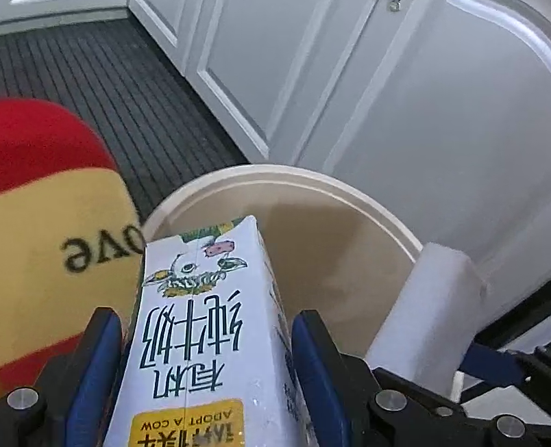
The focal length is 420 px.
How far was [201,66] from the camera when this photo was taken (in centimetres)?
99.5

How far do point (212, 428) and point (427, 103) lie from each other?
1.856ft

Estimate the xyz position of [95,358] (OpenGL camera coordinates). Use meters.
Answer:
(-0.041, -0.032, -0.089)

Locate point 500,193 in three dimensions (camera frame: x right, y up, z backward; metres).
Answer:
(0.301, 0.038, -0.504)

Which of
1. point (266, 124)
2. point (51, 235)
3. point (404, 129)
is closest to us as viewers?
point (51, 235)

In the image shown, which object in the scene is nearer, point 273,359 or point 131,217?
point 273,359

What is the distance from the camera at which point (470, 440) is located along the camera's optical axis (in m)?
0.07

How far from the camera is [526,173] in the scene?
0.47m

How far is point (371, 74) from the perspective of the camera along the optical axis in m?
0.61

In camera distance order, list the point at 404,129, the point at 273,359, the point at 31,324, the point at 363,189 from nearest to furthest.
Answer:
1. the point at 273,359
2. the point at 31,324
3. the point at 404,129
4. the point at 363,189

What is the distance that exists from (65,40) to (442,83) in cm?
110.4

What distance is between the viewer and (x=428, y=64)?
53.2cm

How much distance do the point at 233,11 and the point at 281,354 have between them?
88.0cm

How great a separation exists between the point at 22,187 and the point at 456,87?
521mm

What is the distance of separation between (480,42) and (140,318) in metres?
0.53

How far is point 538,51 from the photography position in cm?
40.2

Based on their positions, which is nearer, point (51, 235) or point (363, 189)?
point (51, 235)

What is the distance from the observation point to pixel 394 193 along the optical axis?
0.65 m

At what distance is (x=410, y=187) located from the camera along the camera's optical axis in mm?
625

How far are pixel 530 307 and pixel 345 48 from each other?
0.48 m

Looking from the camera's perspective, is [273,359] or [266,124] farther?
[266,124]

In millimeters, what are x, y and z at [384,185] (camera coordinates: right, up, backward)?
(177, 61, -665)

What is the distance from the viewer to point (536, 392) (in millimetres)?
182
